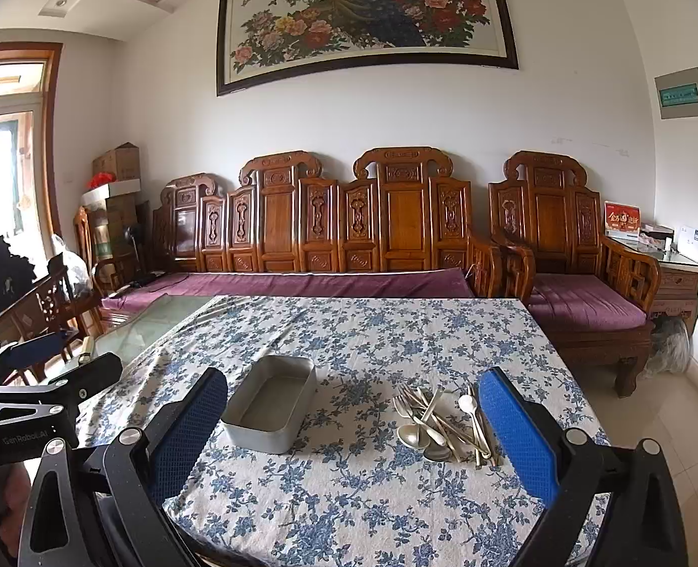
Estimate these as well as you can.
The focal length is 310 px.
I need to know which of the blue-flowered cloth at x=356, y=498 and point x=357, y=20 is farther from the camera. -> point x=357, y=20
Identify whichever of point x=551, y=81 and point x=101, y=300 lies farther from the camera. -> point x=101, y=300
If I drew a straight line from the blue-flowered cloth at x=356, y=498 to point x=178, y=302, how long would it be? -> 1.00m
